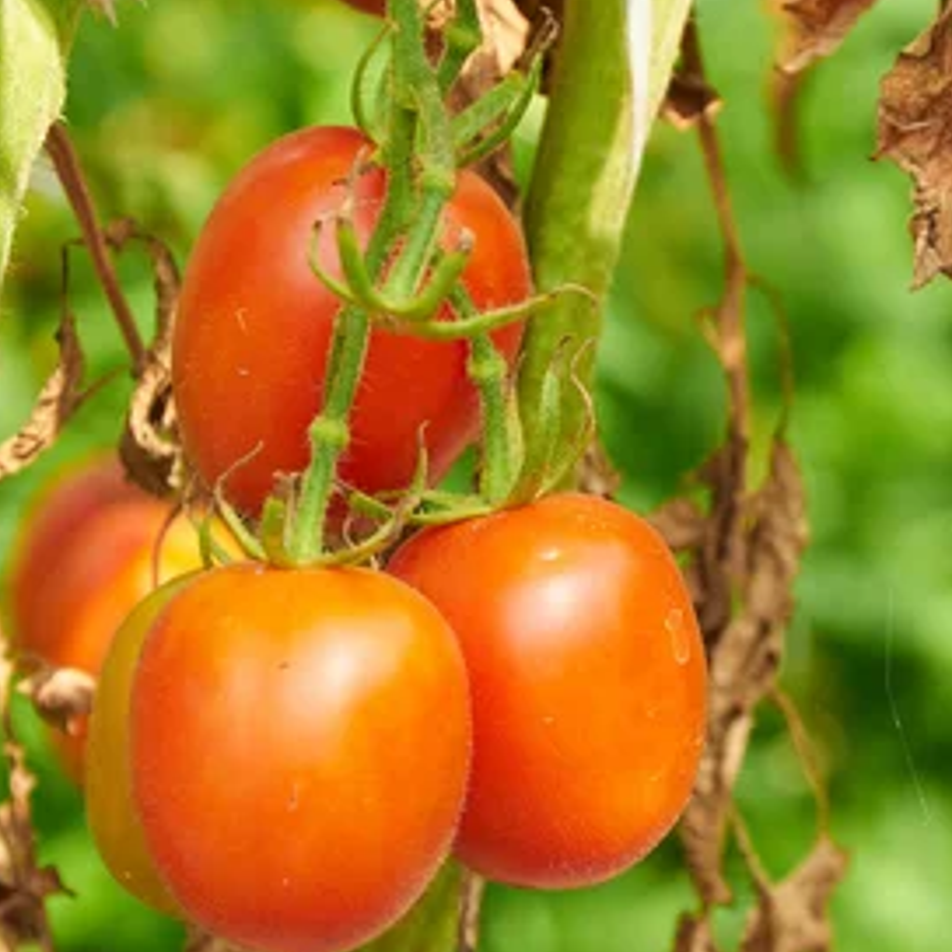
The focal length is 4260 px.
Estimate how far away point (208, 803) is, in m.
0.631
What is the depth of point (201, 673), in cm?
63.2
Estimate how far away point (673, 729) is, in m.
0.664
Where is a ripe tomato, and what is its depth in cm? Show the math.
Pixel: (568, 684)
Endpoints: (547, 498), (593, 880)
Span in pixels = √((593 - 547)² + (880 - 498)²) = 385 px
Real span ≈ 5.9 cm
Distance = focal length · real span / span in pixels = 4260 · 5.9 / 385 = 65.3 cm
